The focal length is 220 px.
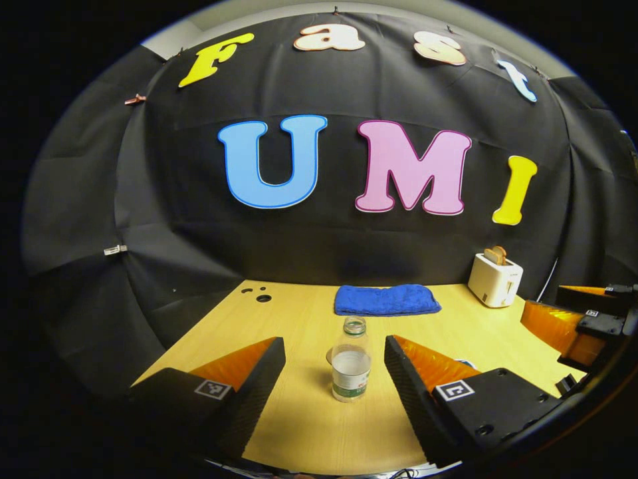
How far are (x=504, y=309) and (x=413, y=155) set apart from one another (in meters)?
0.699

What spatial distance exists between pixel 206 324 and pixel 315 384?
383mm

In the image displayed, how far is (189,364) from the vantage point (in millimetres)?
361

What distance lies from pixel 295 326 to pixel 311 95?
0.769 metres

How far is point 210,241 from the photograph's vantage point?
0.726 metres

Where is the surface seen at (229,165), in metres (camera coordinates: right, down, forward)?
(-0.287, -0.263, 0.599)

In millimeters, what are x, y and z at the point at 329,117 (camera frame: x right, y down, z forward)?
(21, -400, 528)

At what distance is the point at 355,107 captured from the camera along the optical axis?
507 millimetres

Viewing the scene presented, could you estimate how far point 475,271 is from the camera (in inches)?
26.31

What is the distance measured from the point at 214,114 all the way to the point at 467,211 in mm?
940

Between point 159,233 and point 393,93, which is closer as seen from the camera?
point 393,93

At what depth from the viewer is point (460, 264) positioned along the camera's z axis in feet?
2.272

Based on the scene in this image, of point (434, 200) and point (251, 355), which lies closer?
point (251, 355)

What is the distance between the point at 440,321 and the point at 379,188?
1.654 feet

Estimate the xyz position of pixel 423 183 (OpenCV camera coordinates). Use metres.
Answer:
(0.312, -0.198, 0.581)

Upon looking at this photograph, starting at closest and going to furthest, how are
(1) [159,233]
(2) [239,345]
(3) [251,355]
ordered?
(3) [251,355] → (2) [239,345] → (1) [159,233]

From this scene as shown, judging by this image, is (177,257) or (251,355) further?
(177,257)

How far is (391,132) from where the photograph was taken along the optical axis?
52.7cm

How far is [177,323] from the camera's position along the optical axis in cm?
62.9

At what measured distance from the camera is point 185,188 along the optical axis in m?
0.645

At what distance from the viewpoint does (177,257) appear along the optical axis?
2.277ft

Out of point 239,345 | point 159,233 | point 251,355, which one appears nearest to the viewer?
point 251,355

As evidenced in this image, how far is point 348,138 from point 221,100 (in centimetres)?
46.5
